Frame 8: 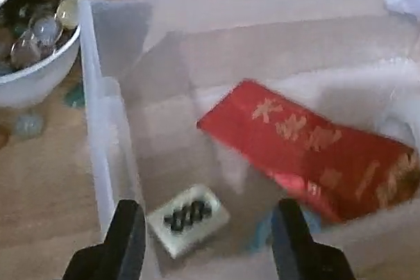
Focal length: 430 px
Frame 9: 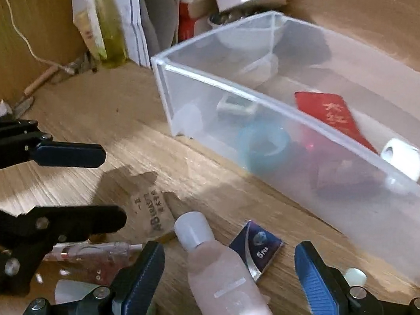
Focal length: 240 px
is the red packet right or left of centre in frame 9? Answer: right
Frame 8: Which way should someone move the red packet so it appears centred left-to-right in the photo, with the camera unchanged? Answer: left
